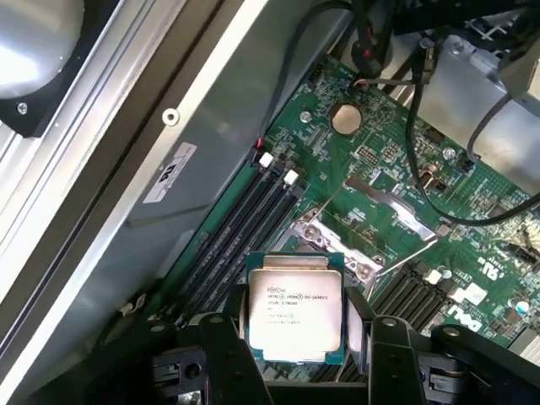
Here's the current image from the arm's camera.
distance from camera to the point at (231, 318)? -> About 111 mm from the camera.
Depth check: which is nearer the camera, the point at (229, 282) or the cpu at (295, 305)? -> The nearer one is the cpu at (295, 305).
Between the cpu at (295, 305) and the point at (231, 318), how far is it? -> I get 38 mm.
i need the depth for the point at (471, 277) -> Depth: 230 mm.
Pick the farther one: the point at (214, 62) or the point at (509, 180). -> The point at (509, 180) is the more distant one.
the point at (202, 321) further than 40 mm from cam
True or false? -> True
